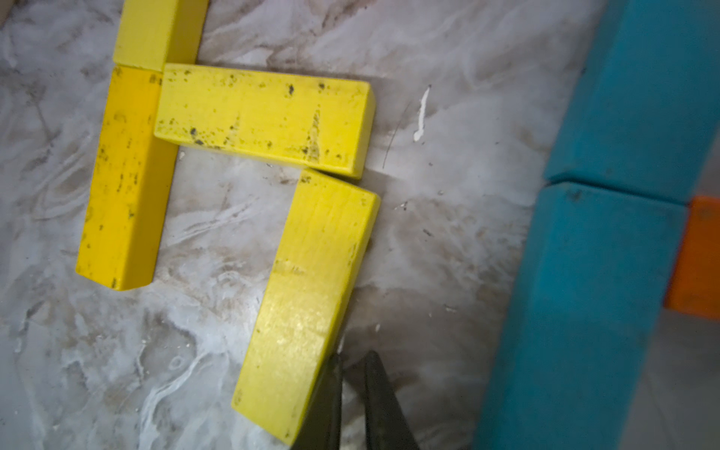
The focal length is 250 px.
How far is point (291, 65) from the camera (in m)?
0.11
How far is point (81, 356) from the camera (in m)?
0.13
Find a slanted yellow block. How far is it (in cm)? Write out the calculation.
Location: (136, 158)
Opposite edges: (112, 288), (151, 71)
Span in the image = √((151 − 112)² + (288 − 71)²) = 220 px
Physical span ≈ 8.9 cm
Depth = focal length × physical span / span in the image = 250 × 8.9 / 220 = 10.1 cm
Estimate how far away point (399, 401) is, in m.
0.09
